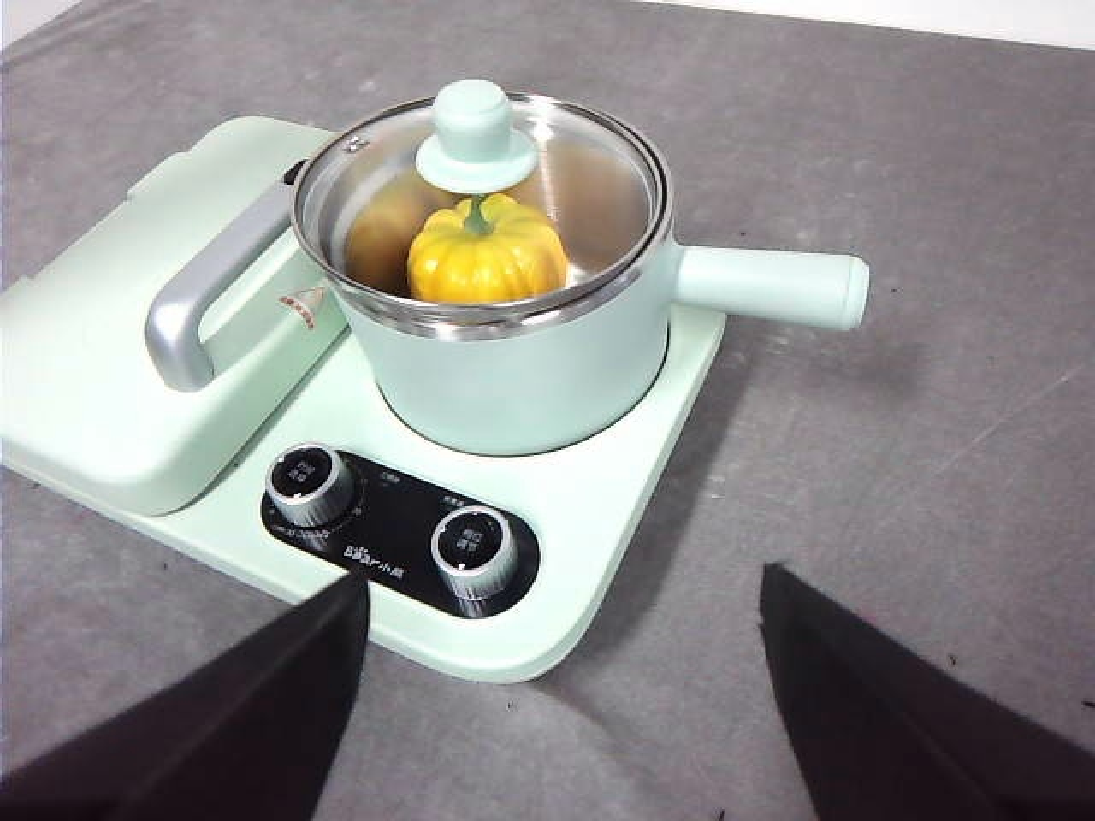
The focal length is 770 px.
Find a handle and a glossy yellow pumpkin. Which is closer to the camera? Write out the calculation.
Handle: pixel (784, 286), depth ≈ 31.9 cm
Glossy yellow pumpkin: pixel (488, 248), depth ≈ 36.9 cm
Comparison: 31.9 < 36.9
Closer: handle
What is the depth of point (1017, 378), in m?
0.42
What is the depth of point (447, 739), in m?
0.33
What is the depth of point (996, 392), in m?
0.41
